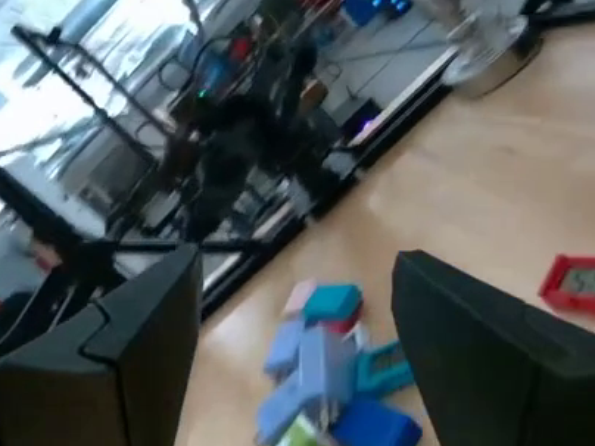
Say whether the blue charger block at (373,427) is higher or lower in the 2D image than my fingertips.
Lower
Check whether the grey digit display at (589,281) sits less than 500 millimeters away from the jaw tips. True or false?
True
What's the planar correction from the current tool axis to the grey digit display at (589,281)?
Right: 193 millimeters, then down: 103 millimeters
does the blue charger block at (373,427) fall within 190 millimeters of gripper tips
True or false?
False
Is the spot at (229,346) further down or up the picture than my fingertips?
Down
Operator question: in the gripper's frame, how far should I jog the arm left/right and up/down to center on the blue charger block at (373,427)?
Right: 70 millimeters, then down: 217 millimeters
